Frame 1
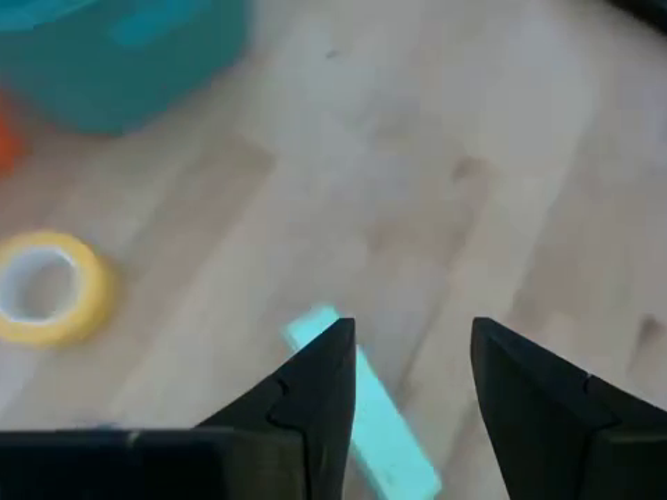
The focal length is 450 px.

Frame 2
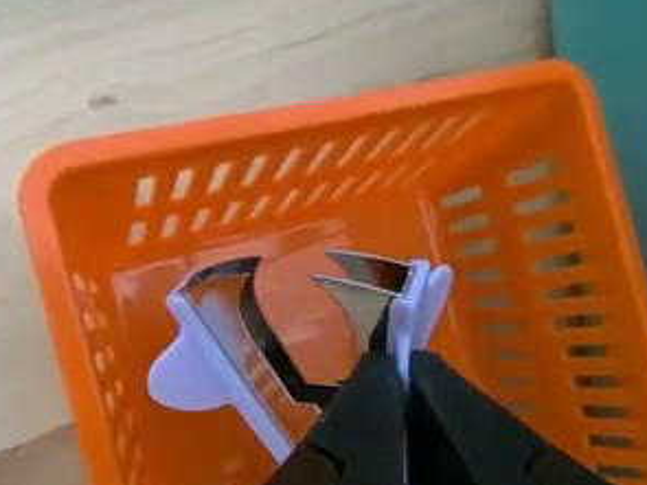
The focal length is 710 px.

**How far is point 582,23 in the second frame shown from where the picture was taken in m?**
0.192 meters or so.

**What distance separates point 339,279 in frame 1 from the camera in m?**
The camera is 0.292 meters from point 339,279 in frame 1.

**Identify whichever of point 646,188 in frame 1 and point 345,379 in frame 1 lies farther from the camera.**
I'd go with point 646,188 in frame 1.

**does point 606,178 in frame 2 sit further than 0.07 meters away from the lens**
yes

